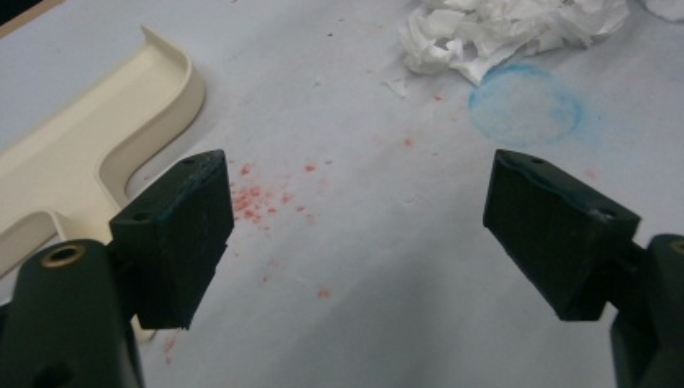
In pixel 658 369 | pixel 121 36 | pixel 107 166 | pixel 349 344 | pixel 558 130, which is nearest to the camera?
pixel 658 369

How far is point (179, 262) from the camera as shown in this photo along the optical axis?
0.243ft

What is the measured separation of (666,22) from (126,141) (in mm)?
259

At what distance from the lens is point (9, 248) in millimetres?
161

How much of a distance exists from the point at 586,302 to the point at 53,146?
0.268 metres

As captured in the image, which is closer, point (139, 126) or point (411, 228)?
point (411, 228)

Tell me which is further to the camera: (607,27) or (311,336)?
(607,27)

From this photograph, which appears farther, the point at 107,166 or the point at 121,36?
the point at 121,36

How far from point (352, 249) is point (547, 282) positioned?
0.071m

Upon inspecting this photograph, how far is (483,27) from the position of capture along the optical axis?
179mm

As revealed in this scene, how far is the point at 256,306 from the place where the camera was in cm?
13.4

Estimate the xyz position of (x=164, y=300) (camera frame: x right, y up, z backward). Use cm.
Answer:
(-3.7, -2.2, -7.3)

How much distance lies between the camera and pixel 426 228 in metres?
0.136

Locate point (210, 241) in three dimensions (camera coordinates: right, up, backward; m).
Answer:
(-0.033, -0.012, -0.090)

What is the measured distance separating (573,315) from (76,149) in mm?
247

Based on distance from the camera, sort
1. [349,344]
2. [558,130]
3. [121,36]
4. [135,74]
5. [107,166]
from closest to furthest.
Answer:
[349,344]
[558,130]
[107,166]
[135,74]
[121,36]

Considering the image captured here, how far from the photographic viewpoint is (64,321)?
5.3 cm

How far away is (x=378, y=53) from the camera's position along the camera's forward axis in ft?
0.637

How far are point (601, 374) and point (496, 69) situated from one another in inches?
5.15

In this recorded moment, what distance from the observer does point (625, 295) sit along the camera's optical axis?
0.069 meters

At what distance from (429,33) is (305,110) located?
3.08 inches

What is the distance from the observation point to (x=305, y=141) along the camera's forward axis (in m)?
0.172

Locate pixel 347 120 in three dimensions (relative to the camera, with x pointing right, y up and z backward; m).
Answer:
(0.003, 0.036, -0.173)
